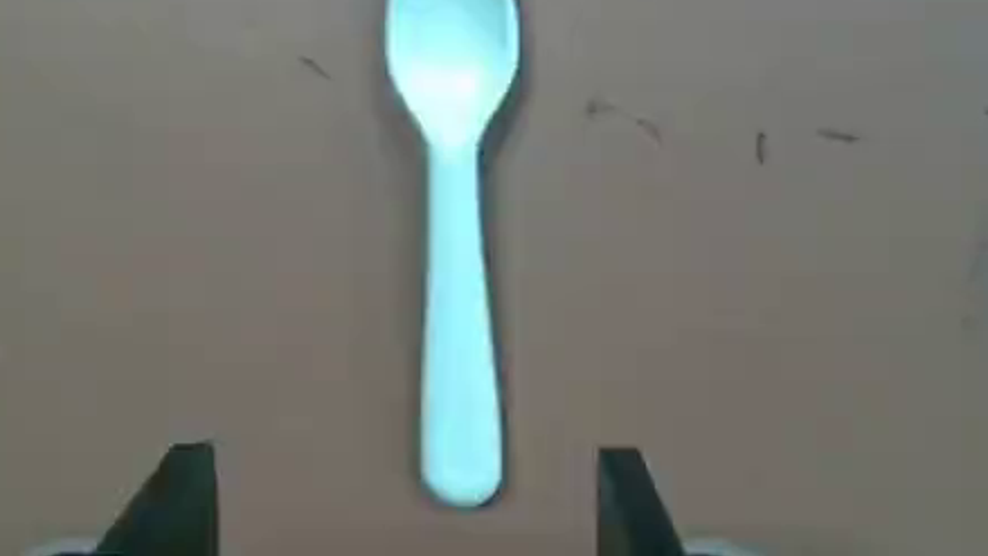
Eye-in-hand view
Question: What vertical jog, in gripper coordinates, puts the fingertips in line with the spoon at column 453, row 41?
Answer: Up 7.8 cm.

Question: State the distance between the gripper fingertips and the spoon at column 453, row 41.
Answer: 10.7 cm.

